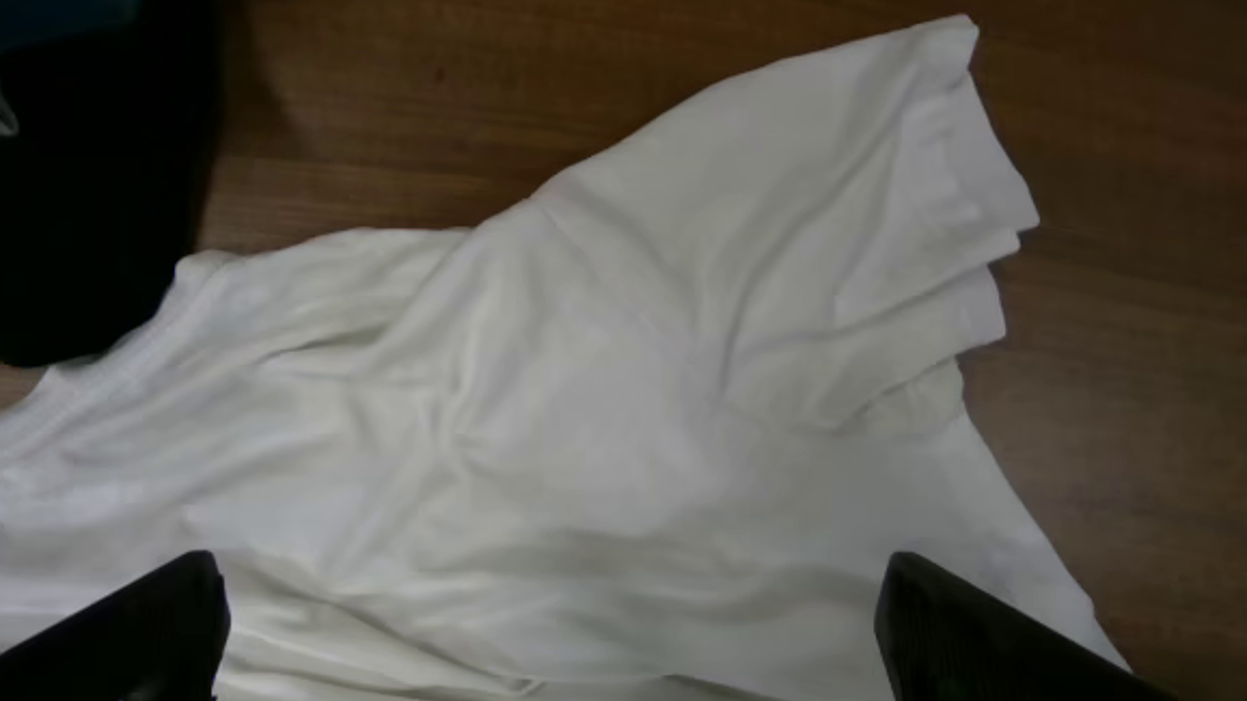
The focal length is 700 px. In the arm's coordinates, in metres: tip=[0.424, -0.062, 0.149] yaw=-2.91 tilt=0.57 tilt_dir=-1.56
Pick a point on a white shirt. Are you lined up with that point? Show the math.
White shirt: at (553, 447)
Spot straight below the gripper: (493, 475)
Error right in the picture ~ 0.022 m
Error up in the picture ~ 0.009 m
Picture right, in the arm's axes = (cos(yaw), sin(yaw)) = (cos(-2.91), sin(-2.91)) = (-0.973, -0.230)
Picture up, in the arm's axes = (-sin(yaw), cos(yaw)) = (0.230, -0.973)
Move = error right * picture right + error up * picture up = 0.022 * (-0.973, -0.230) + 0.009 * (0.230, -0.973) = (-0.019, -0.014) m
Goal = tip + move = (0.424, -0.062) + (-0.019, -0.014) = (0.405, -0.076) m
Distance to move = sqrt((-0.019)**2 + (-0.014)**2) = 0.024 m
Lined up (within 0.02 m)? 0.024 >= 0.02, so no
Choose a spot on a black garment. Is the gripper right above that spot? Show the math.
Black garment: at (31, 234)
Spot straight below the gripper: (493, 475)
Error right in the picture ~ -0.140 m
Error up in the picture ~ 0.074 m
Picture right, in the arm's axes = (cos(yaw), sin(yaw)) = (cos(-2.91), sin(-2.91)) = (-0.973, -0.230)
Picture up, in the arm's axes = (-sin(yaw), cos(yaw)) = (0.230, -0.973)
Move = error right * picture right + error up * picture up = -0.140 * (-0.973, -0.230) + 0.074 * (0.230, -0.973) = (0.153, -0.040) m
Goal = tip + move = (0.424, -0.062) + (0.153, -0.040) = (0.577, -0.102) m
Distance to move = sqrt(0.153**2 + (-0.040)**2) = 0.158 m
Lined up (within 0.02 m)? 0.158 >= 0.02, so no
